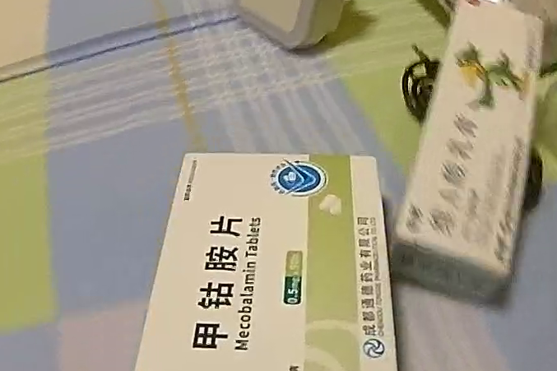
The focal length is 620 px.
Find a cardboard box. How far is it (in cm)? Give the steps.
Position in the image: (266, 359)
Endpoints: (145, 326), (394, 330)
Span in the image = √((394 - 145)² + (330 - 326)²) = 249 px
Physical span ≈ 6.5 cm
Depth = focal length · physical span / span in the image = 620 · 6.5 / 249 = 16.2 cm
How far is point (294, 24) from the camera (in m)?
0.29
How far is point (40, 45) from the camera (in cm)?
32.9
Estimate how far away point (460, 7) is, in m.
0.24
